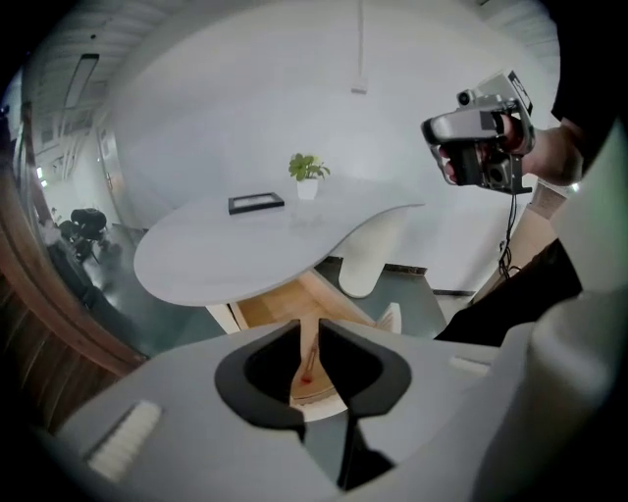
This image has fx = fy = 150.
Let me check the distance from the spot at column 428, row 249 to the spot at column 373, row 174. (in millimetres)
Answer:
It's about 841 millimetres.
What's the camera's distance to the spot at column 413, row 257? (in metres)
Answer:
Looks like 1.185 metres.
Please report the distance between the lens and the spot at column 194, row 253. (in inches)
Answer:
Looks like 8.9 inches.
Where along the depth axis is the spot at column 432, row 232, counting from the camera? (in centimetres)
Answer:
The camera is 103.2 centimetres from the spot at column 432, row 232.
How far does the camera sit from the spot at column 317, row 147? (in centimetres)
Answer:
The depth is 85.2 centimetres.
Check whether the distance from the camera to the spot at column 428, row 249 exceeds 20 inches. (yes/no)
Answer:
Yes
